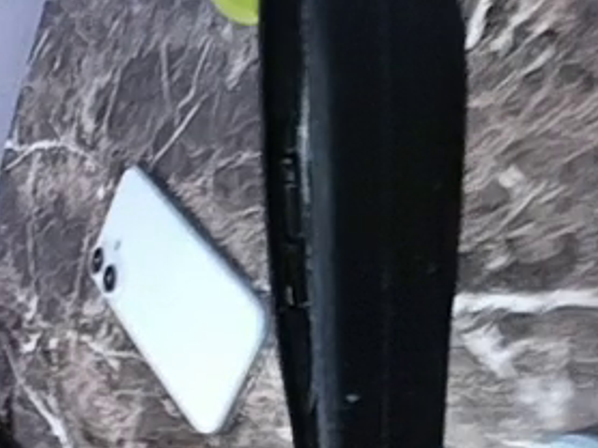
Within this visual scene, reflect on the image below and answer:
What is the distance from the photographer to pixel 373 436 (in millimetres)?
62

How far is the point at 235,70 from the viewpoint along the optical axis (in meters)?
0.350

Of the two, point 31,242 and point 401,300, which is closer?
point 401,300

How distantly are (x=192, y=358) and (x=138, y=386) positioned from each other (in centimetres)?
6.0

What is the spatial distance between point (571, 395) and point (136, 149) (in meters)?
0.279

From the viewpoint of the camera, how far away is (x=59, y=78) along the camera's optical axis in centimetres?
50.3

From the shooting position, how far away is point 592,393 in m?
0.203

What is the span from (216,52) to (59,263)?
0.187m

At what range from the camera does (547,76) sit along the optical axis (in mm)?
227

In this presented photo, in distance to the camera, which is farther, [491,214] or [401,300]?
[491,214]

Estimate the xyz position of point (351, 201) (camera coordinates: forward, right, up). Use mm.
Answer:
(54, 4, 2)

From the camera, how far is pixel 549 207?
22.1cm

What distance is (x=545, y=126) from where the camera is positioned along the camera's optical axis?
0.742ft

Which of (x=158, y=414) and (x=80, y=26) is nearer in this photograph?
(x=158, y=414)

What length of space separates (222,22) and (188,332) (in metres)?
0.153

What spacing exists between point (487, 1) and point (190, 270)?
18.0 centimetres

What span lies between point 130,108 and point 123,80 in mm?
24

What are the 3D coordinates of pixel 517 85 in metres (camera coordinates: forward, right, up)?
(0.235, 0.073, 0.046)

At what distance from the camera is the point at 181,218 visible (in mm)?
356

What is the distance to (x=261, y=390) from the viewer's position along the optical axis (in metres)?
0.307

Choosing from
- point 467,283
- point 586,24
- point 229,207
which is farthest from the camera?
point 229,207

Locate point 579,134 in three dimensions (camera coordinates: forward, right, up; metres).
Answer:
(0.216, 0.087, 0.027)

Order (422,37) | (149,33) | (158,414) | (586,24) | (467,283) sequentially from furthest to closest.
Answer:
1. (149,33)
2. (158,414)
3. (467,283)
4. (586,24)
5. (422,37)
